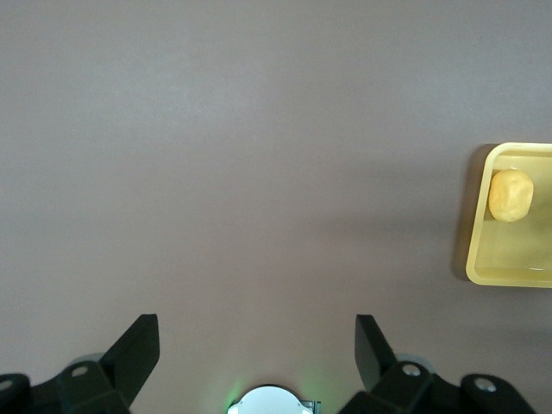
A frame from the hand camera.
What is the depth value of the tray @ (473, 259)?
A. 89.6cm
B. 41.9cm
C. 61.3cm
C.
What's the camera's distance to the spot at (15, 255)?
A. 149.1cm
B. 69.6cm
B.
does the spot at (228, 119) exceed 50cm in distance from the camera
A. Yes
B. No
A.
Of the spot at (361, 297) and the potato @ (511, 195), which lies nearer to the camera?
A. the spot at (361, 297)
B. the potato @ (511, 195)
B.
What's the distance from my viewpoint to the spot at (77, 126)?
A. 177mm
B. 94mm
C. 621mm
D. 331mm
C.
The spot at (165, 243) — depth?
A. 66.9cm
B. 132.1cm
A.
